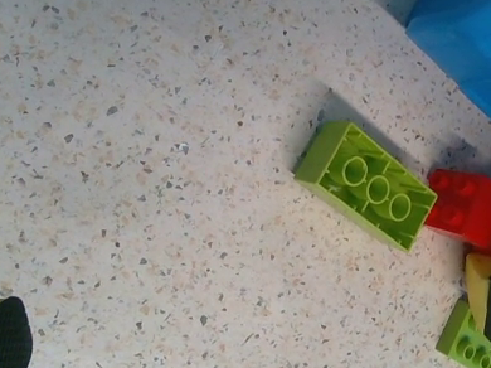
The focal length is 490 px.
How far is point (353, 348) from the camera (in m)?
0.248
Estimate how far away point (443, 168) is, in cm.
26.7
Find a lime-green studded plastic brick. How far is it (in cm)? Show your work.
Pixel: (346, 169)
Opposite edges: (347, 215), (389, 155)
Span in pixels = √((389 - 347)² + (215 - 155)²) = 73 px
Actual span ≈ 3.4 cm
Distance from the camera = focal length × actual span / span in pixels = 490 × 3.4 / 73 = 22.8 cm
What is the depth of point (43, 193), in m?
0.179
